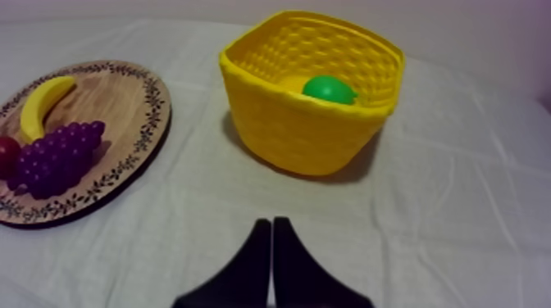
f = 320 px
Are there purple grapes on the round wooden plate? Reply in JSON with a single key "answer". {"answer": "yes"}
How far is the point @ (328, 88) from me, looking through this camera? about 392 millimetres
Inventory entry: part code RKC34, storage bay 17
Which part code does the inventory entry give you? RKC34
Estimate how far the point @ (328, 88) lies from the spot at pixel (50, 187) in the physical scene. about 342 millimetres
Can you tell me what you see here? I see a round wooden plate with a banana, purple grapes and a red item, beside a yellow basket holding a green object, all on a white cloth, with my dark gripper at the bottom.
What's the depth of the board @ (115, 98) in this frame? about 393 millimetres
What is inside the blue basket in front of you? The basket is yellow; a green object.
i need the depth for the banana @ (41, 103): about 337 millimetres
